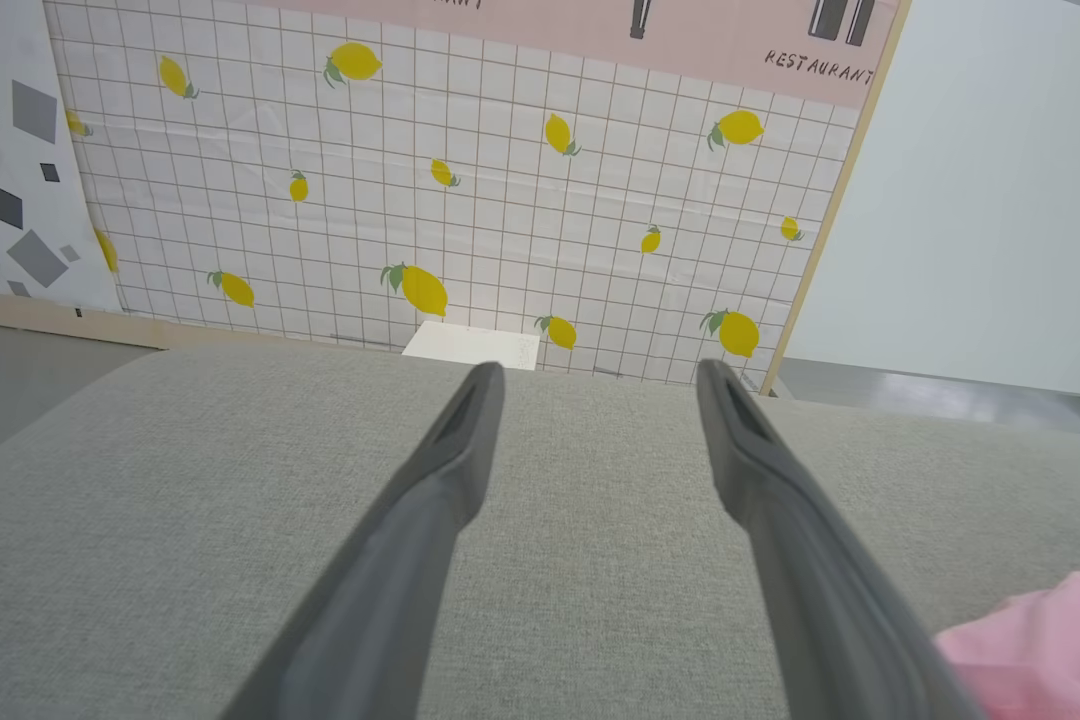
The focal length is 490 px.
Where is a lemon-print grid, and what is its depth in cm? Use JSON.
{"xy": [570, 213], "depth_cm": 81.2}
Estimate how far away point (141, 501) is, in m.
0.24
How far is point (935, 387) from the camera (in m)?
1.20
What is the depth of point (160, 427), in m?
0.29
